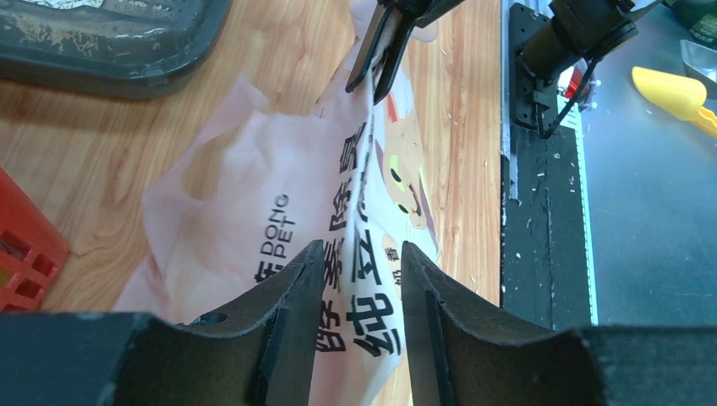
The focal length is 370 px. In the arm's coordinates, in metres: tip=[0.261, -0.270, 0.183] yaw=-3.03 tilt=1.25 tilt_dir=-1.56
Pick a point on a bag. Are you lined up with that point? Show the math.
Bag: at (322, 181)
Going straight down, the gripper lands at: (353, 254)
Offset right in the picture ≈ -0.011 m
Offset up in the picture ≈ 0.046 m
Picture right, in the arm's axes = (cos(yaw), sin(yaw)) = (cos(-3.03), sin(-3.03)) = (-0.994, -0.111)
Picture up, in the arm's axes = (-sin(yaw), cos(yaw)) = (0.111, -0.994)
Move = offset right × picture right + offset up × picture up = -0.011 × (-0.994, -0.111) + 0.046 × (0.111, -0.994) = (0.016, -0.045) m
Goal = tip + move = (0.261, -0.270) + (0.016, -0.045) = (0.277, -0.315) m
Length of the move = √(0.016² + (-0.045)²) = 0.048 m
Lined up (within 0.02 m)? 0.048 ≥ 0.02, so no
